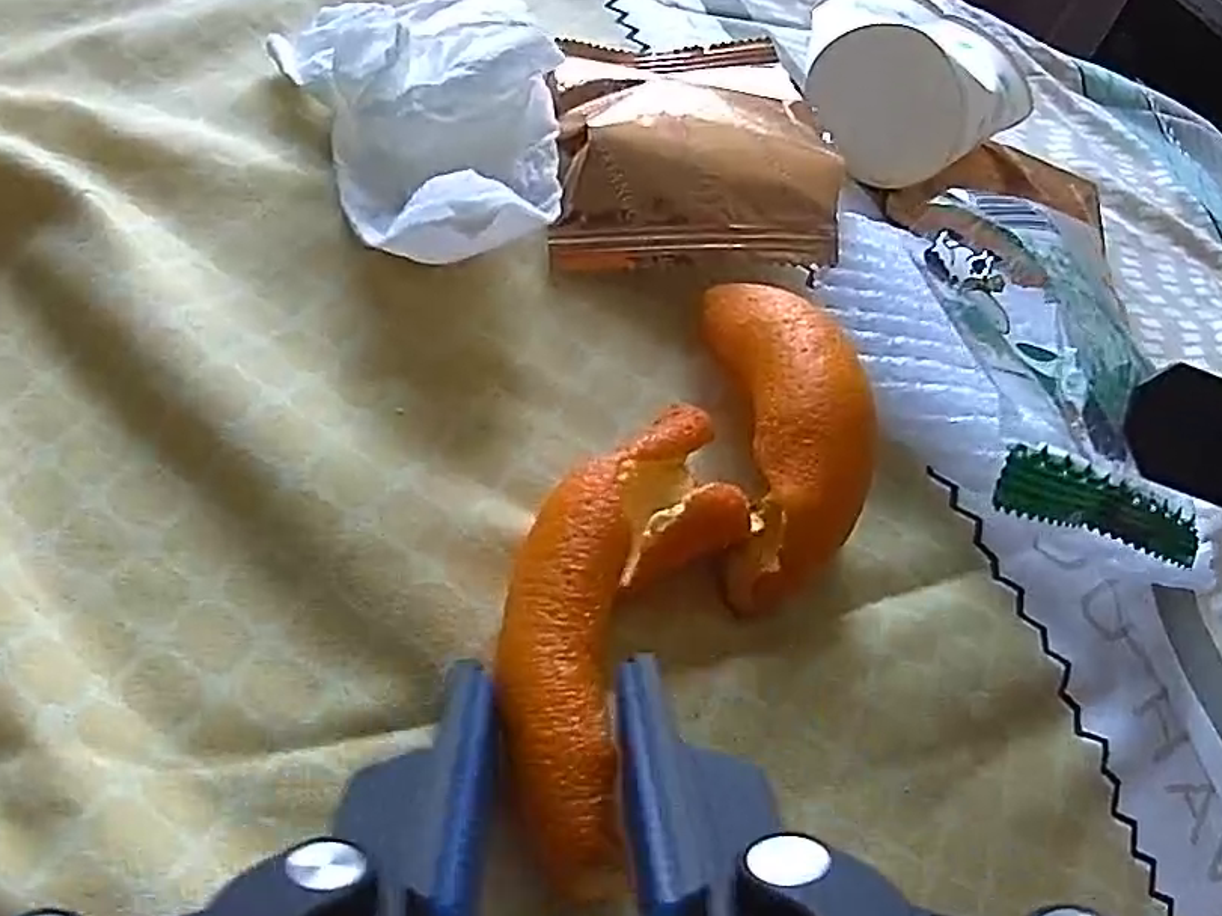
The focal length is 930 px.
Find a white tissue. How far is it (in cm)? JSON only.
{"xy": [445, 127], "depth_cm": 18.1}
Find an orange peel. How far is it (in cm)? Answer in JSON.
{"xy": [629, 514], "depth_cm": 13.7}
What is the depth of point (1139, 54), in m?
1.222
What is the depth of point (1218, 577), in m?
0.210
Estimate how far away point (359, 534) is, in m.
0.138
